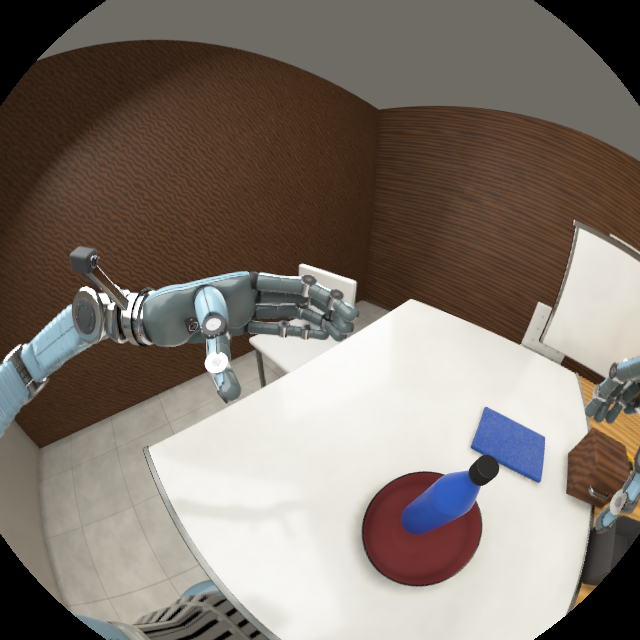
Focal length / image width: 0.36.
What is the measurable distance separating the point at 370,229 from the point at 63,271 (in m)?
2.881

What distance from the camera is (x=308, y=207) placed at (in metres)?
1.819

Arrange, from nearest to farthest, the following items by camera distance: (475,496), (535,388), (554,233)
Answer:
(475,496), (535,388), (554,233)

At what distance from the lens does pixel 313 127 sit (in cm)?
147.1

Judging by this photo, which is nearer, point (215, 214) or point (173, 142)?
point (173, 142)

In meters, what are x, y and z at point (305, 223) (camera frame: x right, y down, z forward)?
(-0.124, -0.828, 1.869)

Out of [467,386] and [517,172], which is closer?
[467,386]

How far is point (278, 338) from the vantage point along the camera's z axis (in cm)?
133.8

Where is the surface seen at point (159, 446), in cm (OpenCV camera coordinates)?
(-39.9, 31.4, 41.8)

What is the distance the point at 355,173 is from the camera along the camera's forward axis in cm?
203.5

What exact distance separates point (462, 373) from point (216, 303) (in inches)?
32.51

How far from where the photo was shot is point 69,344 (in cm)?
16.8

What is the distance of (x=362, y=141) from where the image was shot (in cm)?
190.4

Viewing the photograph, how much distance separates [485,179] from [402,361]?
203.6 centimetres

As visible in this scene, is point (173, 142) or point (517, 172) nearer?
point (173, 142)

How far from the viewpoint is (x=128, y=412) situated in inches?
47.22

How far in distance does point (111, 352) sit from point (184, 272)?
73.8cm

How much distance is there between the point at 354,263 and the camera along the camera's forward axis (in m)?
2.598

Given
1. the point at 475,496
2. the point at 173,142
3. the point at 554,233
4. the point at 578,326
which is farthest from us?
the point at 554,233

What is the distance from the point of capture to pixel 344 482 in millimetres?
404

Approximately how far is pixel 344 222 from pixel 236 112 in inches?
58.34

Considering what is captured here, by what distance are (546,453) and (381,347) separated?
0.716 metres

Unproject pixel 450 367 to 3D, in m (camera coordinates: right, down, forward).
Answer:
(0.477, 0.174, 0.743)
